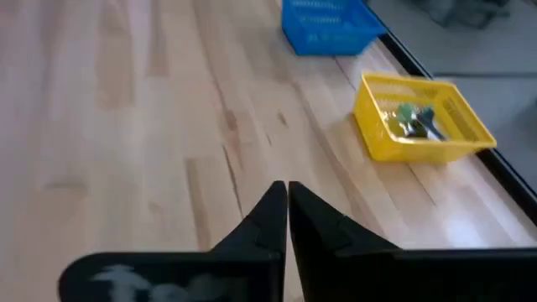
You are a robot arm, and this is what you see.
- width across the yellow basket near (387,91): 0.154 m
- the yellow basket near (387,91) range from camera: 0.377 m
